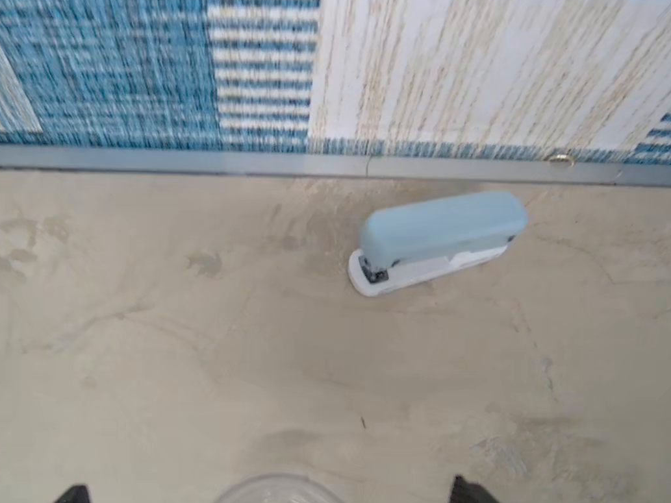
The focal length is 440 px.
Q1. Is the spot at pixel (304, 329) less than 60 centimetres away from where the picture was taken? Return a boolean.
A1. True

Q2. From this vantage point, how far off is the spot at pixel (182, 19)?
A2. 27.5 centimetres

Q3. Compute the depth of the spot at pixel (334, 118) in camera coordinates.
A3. 34.7 centimetres

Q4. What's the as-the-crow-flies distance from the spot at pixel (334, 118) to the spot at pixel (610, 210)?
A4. 20.9 centimetres

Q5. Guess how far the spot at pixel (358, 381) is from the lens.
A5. 25.7 centimetres

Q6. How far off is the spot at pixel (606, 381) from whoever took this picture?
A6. 27.9 centimetres

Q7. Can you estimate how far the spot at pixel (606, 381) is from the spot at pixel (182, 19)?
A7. 33.0 centimetres

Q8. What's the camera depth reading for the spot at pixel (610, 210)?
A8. 34.7 centimetres

